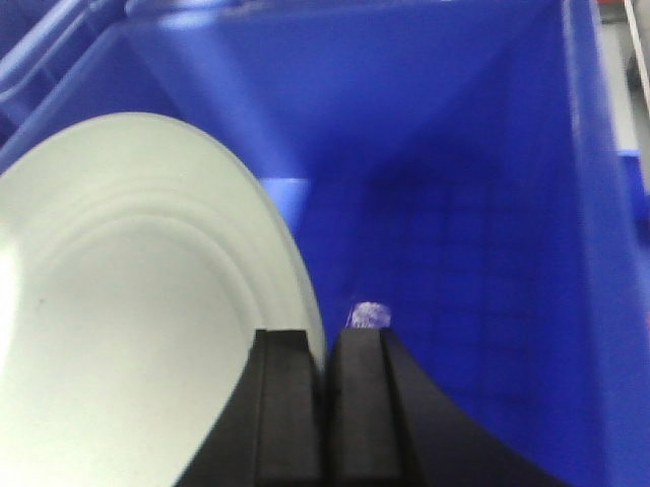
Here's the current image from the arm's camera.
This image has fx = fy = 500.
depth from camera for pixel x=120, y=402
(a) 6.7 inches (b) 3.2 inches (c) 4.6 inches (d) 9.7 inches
(a) 6.7 inches
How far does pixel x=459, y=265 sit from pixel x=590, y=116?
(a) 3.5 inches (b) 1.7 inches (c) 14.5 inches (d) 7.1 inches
(d) 7.1 inches
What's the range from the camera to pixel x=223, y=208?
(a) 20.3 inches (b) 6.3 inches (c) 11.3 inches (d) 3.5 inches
(b) 6.3 inches
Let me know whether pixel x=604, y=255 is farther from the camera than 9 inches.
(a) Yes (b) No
(b) No
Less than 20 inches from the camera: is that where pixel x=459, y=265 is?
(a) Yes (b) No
(a) Yes
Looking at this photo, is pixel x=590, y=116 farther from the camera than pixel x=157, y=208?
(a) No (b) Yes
(b) Yes
